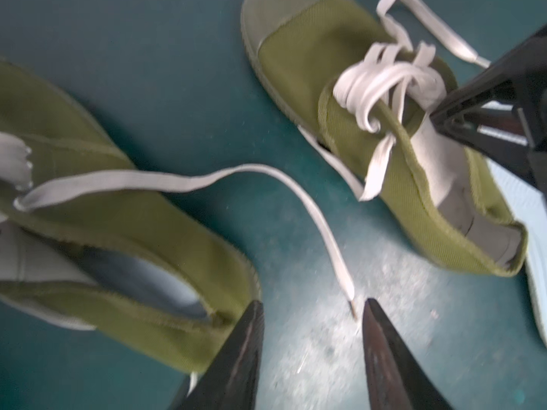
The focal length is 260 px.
claw alignment to the shoe @ (x=329, y=61): Right: 1cm and up: 7cm.
fingertips to the shoe @ (x=329, y=61) along approach axis: 13cm.
